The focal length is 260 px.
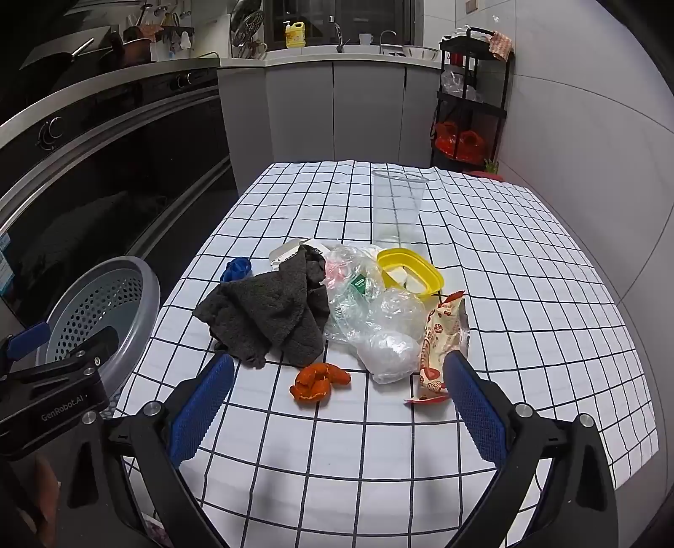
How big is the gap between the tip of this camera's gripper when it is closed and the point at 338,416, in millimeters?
90

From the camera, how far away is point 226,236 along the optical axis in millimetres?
361

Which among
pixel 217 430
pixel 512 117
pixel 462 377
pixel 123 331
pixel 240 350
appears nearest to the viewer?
pixel 462 377

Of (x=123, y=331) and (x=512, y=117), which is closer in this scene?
(x=123, y=331)

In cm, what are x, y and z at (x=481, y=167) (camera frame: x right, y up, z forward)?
(61.7, 52.0, 90.8)

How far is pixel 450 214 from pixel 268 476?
1.421 ft

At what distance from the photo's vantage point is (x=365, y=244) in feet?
1.13

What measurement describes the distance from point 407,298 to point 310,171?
417mm

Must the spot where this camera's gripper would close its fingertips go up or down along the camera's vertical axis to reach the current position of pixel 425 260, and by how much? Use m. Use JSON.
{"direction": "up", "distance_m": 0.069}

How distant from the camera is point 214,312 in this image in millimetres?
211

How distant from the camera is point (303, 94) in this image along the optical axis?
105.0 centimetres

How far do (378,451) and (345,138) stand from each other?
139.9cm

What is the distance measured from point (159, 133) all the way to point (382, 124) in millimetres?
1069

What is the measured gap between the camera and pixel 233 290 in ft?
0.67

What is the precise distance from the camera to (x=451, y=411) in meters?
0.19

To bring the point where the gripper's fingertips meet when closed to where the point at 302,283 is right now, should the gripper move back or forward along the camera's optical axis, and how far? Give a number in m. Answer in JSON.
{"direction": "forward", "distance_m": 0.069}

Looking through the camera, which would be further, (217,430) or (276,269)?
(276,269)

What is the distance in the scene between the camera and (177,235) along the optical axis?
625 millimetres

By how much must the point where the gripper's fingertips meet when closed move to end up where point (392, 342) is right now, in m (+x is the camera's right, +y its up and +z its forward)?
(0.042, -0.006, 0.068)

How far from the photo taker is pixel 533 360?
210 millimetres

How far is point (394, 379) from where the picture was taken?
194mm

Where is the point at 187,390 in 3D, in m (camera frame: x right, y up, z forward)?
(-0.054, -0.036, 0.076)

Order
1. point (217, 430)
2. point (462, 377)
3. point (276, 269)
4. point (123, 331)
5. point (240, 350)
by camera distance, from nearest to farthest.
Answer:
point (462, 377), point (217, 430), point (240, 350), point (276, 269), point (123, 331)

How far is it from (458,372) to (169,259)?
2.396 ft

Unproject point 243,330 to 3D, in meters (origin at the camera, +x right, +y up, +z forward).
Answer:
(-0.086, -0.039, 0.223)

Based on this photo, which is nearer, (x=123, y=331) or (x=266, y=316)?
(x=266, y=316)

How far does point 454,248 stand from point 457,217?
0.10 m
